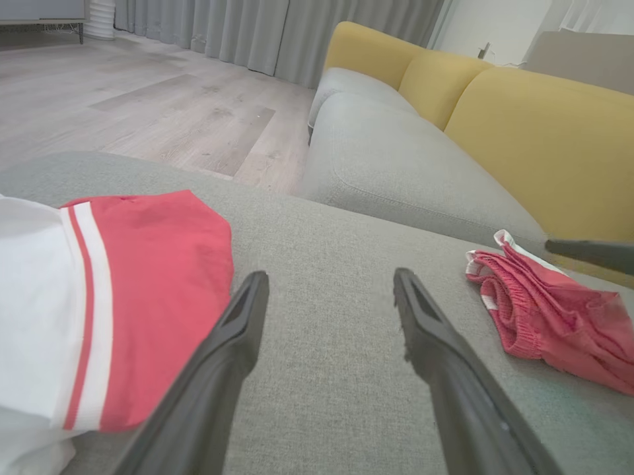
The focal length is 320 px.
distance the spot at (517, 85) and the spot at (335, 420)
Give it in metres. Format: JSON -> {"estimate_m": 1.34}
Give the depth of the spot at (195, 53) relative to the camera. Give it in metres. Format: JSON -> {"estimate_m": 3.33}
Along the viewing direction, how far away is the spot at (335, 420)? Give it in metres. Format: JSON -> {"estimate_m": 0.19}
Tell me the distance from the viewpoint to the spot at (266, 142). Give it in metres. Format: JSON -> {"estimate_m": 1.73}
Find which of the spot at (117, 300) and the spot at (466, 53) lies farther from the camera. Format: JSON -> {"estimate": "spot at (466, 53)"}
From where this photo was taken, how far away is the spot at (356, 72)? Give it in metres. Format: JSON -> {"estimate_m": 2.52}
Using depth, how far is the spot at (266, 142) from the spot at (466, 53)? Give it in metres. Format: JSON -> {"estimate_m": 1.69}
